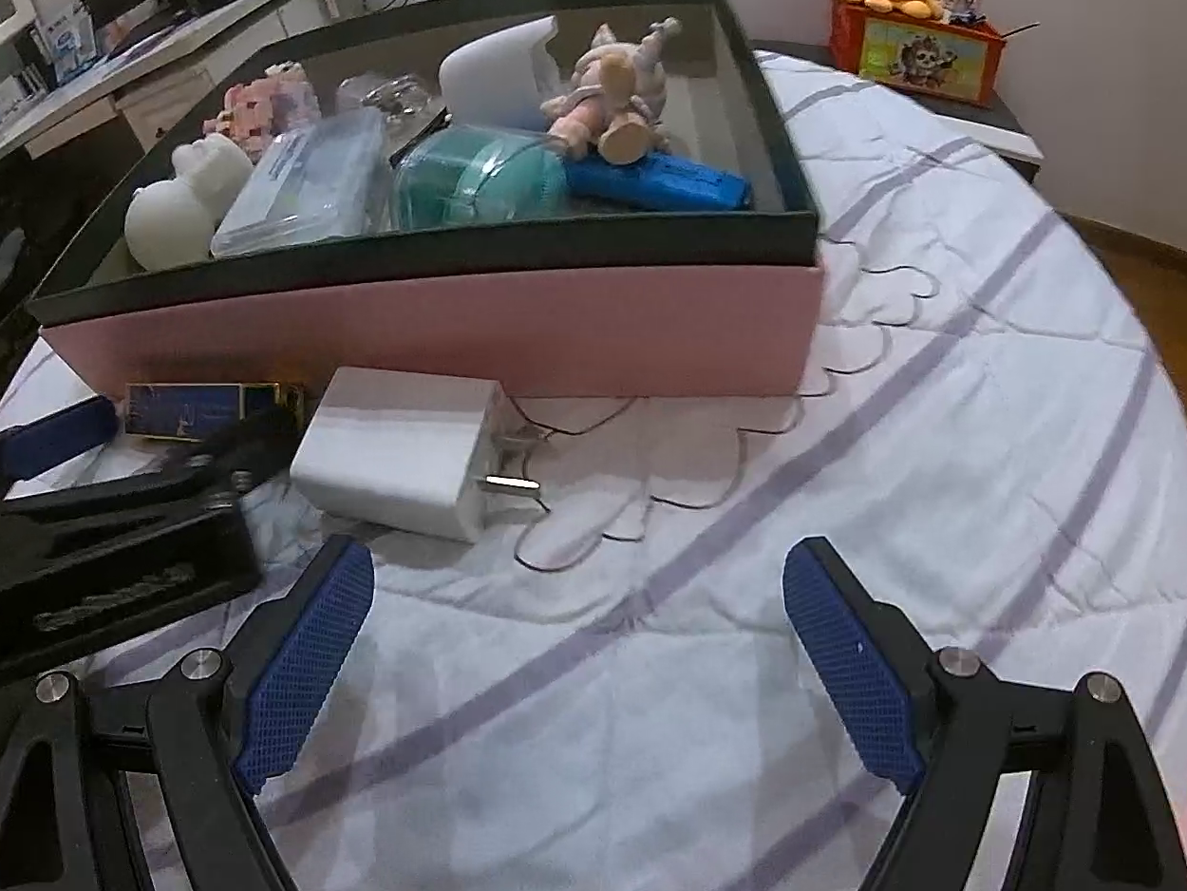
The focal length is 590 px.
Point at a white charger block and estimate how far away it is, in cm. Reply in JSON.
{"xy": [398, 451], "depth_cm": 13.7}
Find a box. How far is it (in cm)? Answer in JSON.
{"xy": [905, 52], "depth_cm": 80.5}
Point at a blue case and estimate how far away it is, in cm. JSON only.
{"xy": [662, 181], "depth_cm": 19.4}
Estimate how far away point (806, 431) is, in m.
0.146
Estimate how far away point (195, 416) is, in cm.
16.4
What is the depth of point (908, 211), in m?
0.192
